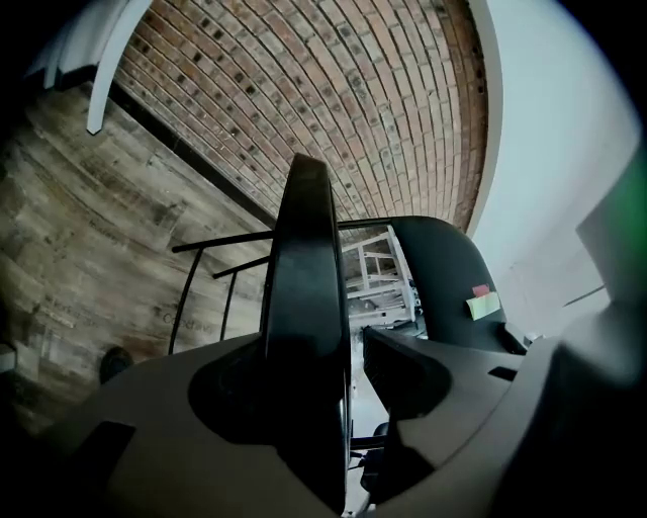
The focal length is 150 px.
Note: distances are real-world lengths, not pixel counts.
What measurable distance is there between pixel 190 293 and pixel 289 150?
0.720 m

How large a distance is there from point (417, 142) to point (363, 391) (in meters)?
2.430

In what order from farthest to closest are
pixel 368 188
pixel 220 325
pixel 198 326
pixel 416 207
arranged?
pixel 416 207
pixel 368 188
pixel 220 325
pixel 198 326

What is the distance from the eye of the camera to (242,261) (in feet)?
2.409

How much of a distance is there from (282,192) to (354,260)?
2.991 ft

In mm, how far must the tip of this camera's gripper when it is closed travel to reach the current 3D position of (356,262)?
1384

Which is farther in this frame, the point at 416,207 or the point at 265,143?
the point at 416,207

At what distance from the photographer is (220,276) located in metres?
0.597

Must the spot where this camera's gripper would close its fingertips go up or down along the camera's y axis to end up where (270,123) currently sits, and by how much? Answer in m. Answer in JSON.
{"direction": "up", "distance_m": 0.591}

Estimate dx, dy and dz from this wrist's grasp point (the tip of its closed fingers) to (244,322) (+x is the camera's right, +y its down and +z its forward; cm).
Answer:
(-38.3, 25.3, 53.8)

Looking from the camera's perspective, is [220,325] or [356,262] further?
[356,262]

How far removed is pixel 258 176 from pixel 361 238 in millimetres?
805

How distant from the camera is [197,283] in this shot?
50.7 cm

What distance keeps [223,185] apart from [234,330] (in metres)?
0.725

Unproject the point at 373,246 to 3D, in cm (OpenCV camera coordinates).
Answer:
(40.8, -9.4, 120.1)

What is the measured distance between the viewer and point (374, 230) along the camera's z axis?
3.463 ft

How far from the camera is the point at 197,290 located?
50.1cm

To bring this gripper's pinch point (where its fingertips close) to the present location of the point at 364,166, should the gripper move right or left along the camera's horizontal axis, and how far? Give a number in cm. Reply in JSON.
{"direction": "right", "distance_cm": 19.1}

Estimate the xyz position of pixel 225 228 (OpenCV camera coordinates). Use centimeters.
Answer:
(-49.3, -15.1, 69.3)

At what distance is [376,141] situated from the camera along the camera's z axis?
553mm

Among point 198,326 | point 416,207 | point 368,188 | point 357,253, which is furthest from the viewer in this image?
point 357,253

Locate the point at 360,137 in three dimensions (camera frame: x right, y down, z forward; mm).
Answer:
(158, -515, 541)

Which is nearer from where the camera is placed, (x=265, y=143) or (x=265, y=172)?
(x=265, y=143)

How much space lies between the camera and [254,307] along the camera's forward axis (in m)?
0.724

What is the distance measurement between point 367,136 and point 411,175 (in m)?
0.333

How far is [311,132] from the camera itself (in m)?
0.522

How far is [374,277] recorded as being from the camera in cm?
86.4
